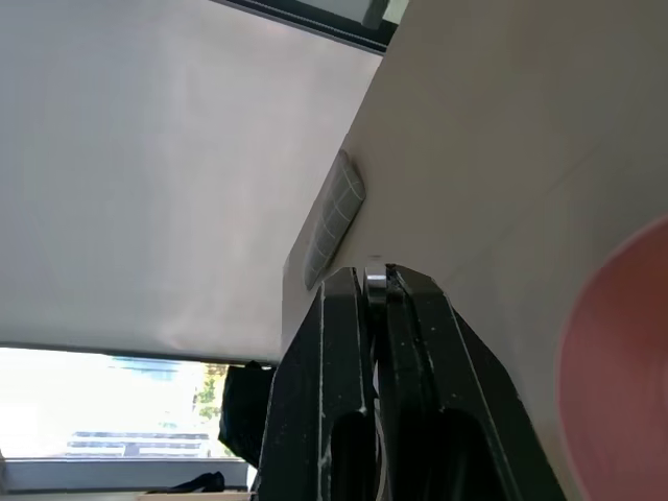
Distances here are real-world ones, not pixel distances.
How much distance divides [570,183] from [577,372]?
12.3 cm

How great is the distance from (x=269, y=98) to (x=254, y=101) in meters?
0.034

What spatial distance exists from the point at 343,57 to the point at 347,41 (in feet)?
0.149

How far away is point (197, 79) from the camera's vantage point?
81.2cm

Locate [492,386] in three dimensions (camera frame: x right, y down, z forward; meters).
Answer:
(0.024, 0.020, 0.061)

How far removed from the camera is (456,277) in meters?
0.344

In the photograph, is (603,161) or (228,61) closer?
(603,161)

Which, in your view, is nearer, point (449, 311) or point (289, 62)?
point (449, 311)

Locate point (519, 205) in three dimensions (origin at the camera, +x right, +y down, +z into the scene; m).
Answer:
(0.134, -0.032, 0.289)

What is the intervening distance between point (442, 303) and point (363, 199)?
503mm

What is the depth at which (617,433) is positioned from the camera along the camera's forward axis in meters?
0.173

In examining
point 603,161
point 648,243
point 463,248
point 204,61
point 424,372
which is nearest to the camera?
point 424,372

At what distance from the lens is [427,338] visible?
66 millimetres

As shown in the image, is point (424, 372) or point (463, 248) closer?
point (424, 372)

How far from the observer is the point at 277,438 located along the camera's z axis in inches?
2.22

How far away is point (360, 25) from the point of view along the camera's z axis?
0.713m

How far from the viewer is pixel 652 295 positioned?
175 mm

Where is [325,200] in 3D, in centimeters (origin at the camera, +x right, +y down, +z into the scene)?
(-0.6, -7.4, 62.8)

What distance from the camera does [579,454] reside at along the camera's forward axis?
0.168 metres

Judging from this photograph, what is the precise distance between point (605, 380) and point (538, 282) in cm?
9.0

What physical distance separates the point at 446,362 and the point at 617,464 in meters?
0.159

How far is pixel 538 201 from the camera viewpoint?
0.273m

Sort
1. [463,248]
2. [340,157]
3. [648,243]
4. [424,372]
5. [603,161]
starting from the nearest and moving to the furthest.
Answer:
1. [424,372]
2. [648,243]
3. [603,161]
4. [463,248]
5. [340,157]
